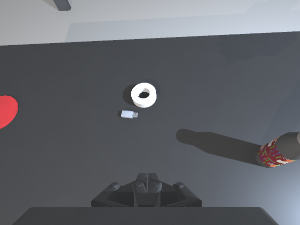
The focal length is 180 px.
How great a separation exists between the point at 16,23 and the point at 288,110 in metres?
2.26

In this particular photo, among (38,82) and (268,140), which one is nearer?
(268,140)

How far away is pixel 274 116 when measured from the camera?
1.351 ft

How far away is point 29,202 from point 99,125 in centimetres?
21.6

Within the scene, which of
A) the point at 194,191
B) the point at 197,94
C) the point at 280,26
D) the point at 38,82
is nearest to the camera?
the point at 194,191

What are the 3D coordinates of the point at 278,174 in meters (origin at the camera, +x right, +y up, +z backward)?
(0.262, -0.127, -0.357)

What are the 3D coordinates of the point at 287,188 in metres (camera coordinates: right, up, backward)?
(0.271, -0.150, -0.345)

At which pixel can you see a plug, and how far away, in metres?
(129, 114), 0.436 metres

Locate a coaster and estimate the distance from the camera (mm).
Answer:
[2,111], 476 mm

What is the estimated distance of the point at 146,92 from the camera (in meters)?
0.47

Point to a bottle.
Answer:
(286, 148)

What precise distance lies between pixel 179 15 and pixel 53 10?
49.26 inches

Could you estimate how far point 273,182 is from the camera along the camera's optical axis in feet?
1.15

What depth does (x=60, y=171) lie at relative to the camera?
397 millimetres

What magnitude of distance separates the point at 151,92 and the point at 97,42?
27.2 centimetres

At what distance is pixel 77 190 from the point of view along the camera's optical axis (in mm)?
377

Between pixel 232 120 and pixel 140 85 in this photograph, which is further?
pixel 140 85

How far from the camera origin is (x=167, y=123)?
1.397 ft

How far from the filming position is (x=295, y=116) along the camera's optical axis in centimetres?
40.7

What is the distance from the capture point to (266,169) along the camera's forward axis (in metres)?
0.36
